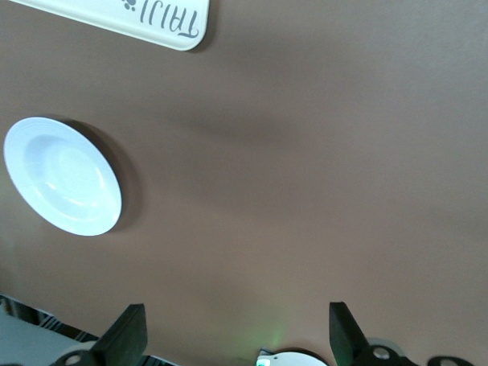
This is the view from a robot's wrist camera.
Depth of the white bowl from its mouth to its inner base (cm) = 2.8 centimeters
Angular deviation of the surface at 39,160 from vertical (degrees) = 58°
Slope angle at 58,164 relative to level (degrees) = 5°
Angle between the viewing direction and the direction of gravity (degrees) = 32°
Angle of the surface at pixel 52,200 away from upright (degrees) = 63°
